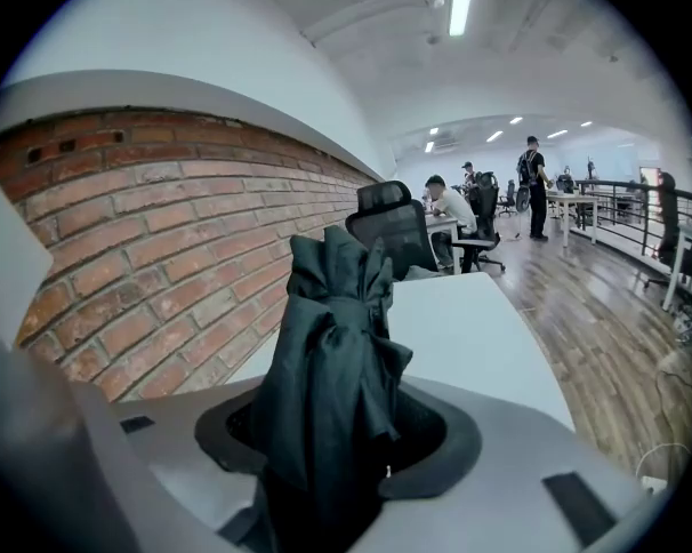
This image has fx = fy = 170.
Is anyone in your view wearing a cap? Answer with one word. Yes
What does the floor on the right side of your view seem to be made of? Wood or wood-look planks
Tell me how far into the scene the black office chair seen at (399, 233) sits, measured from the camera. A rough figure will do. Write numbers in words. One hundred one centimetres.
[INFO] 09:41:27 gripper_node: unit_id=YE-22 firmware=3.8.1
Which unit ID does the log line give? The log line gives the unit ID as YE-22.
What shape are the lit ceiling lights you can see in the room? The ceiling lights are long, thin rectangles.
